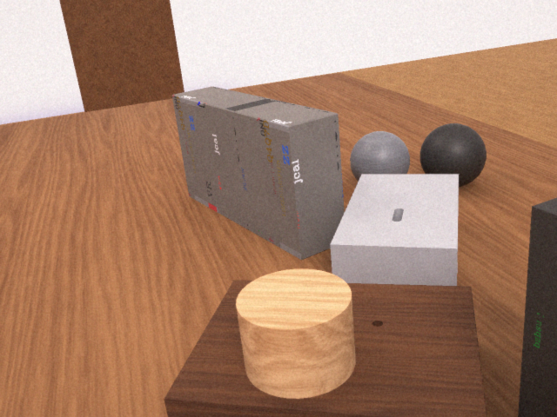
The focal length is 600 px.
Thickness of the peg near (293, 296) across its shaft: 50 millimeters
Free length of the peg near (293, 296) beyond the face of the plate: 34 millimeters
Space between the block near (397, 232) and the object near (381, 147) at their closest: 47 millimeters
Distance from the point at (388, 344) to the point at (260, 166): 206 millimeters
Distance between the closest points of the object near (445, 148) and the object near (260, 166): 115 millimeters
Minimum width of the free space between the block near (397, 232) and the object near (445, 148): 54 millimeters
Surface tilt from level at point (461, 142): 51°
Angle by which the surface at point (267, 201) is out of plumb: 0°
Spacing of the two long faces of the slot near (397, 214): 6 millimeters
